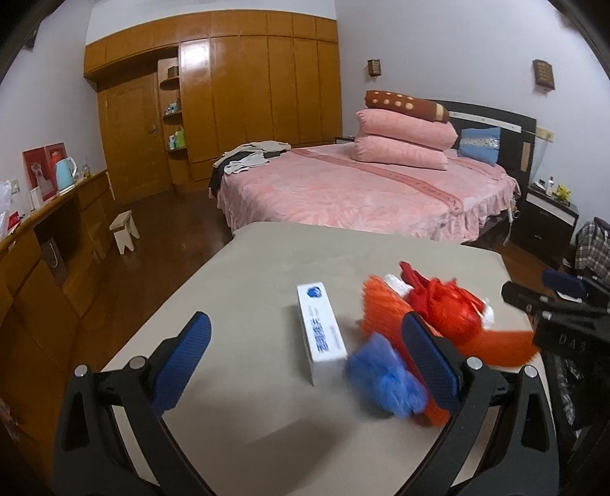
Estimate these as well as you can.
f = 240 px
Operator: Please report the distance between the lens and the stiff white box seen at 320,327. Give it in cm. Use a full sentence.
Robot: In camera coordinates, the stiff white box seen at 320,327 has a depth of 21.2 cm.
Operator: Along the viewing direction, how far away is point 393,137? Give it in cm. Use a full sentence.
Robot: Along the camera's viewing axis, point 393,137 is 122.0 cm out.
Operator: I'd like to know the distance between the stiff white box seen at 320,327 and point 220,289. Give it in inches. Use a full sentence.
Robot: The actual distance between the stiff white box seen at 320,327 and point 220,289 is close to 8.0 in.
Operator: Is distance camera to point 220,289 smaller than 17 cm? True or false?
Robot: false
